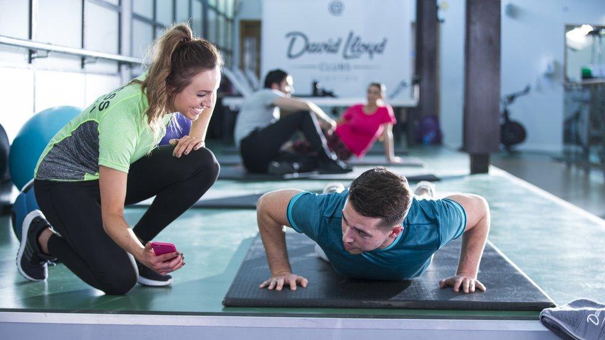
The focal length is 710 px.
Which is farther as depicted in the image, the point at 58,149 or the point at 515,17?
the point at 515,17

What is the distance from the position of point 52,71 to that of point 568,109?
8.71m

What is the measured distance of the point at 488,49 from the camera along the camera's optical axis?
20.7ft

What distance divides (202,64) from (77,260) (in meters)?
0.78

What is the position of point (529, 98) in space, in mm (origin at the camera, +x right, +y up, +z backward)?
(3831, 1216, -12055)

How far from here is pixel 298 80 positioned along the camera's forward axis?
34.8 ft

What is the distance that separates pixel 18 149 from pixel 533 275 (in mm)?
2578

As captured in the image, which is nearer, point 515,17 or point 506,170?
point 506,170

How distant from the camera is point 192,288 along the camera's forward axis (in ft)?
7.91

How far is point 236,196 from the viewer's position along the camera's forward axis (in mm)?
4688

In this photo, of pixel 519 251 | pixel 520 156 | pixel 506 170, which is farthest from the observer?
pixel 520 156

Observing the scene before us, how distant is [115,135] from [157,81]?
0.63 ft

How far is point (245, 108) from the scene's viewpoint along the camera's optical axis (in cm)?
578

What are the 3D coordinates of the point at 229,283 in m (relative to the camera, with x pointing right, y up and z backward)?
(-0.25, -0.40, -2.49)

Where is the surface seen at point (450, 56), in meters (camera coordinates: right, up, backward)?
(2.65, 2.02, -12.71)

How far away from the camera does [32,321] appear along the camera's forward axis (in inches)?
80.4

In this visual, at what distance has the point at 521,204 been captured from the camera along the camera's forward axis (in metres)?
4.53

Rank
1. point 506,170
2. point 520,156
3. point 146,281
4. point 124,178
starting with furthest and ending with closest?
point 520,156 → point 506,170 → point 146,281 → point 124,178

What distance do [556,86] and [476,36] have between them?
20.6ft

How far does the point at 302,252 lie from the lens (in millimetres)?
2840

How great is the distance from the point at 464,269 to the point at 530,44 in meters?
10.5

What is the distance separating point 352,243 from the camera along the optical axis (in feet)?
6.46
